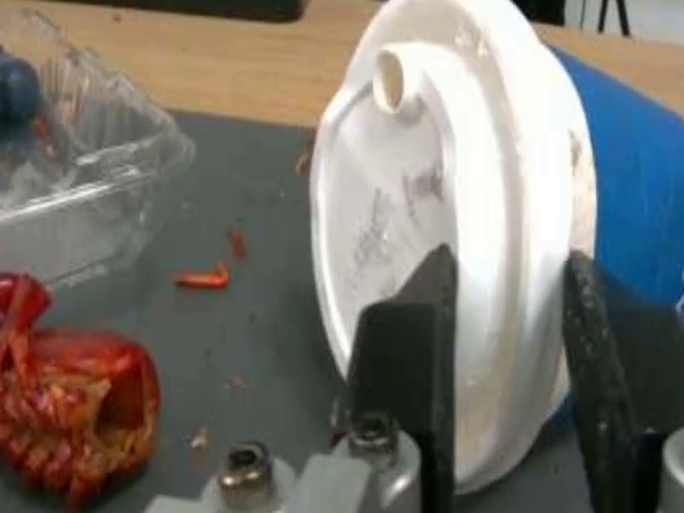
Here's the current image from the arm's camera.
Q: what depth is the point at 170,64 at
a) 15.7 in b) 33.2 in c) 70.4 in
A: a) 15.7 in
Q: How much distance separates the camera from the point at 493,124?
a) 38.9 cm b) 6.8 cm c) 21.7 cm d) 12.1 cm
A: d) 12.1 cm
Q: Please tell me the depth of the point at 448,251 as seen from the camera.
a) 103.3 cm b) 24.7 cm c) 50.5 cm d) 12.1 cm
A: d) 12.1 cm
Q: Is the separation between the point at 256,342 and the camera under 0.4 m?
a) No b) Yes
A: b) Yes
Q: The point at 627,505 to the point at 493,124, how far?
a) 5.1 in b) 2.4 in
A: b) 2.4 in
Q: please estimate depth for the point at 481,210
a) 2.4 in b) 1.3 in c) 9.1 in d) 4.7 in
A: d) 4.7 in
